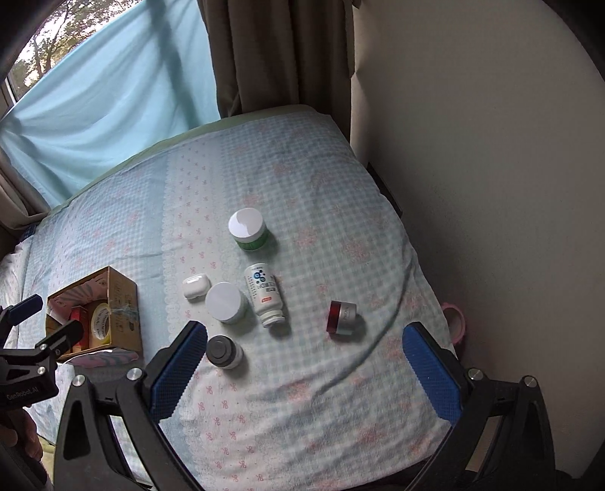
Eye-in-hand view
Q1. Tell me how far into the scene the spot at pixel (153, 322) sits, measured from the camera. I need it in millimeters.
A1. 403

Q2. How far into the scene is the spot at pixel (316, 147), counting from the camera, in millimeters?
A2. 579

Q3. From the camera's point of view, is the spot at pixel (332, 63) or the spot at pixel (155, 366) farther away?
A3. spot at pixel (332, 63)

